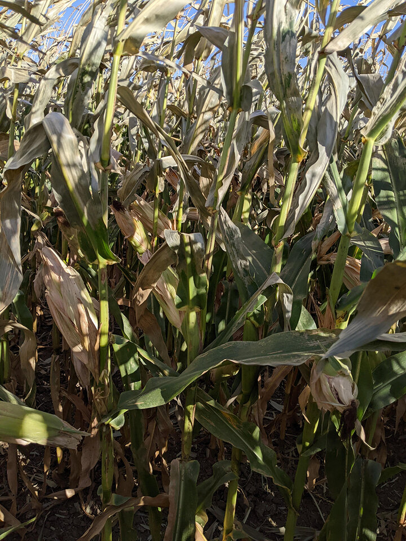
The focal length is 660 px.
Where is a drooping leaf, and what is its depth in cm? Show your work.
Pixel: (321, 140)
Edge pixels: (289, 235), (336, 56)
Apparent size = √((336 - 289)² + (235 - 56)²) = 185 px
Real size ≈ 32.8 cm
Distance from the camera = focal length × real size / apparent size = 660 × 32.8 / 185 = 117.0 cm
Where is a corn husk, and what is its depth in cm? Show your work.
Pixel: (72, 313)
Edge pixels: (49, 248), (96, 378)
Apparent size = √((96 - 49)² + (378 - 248)²) = 138 px
Real size ≈ 26.6 cm
Distance from the camera = focal length × real size / apparent size = 660 × 26.6 / 138 = 127.2 cm
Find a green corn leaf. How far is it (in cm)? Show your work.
Pixel: (242, 439)
Edge pixels: (198, 397), (290, 487)
Apparent size = √((290 - 198)² + (487 - 397)²) = 129 px
Real size ≈ 24.3 cm
Distance from the camera = focal length × real size / apparent size = 660 × 24.3 / 129 = 124.3 cm
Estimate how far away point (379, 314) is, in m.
0.891
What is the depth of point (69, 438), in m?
1.101
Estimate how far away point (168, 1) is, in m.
1.121
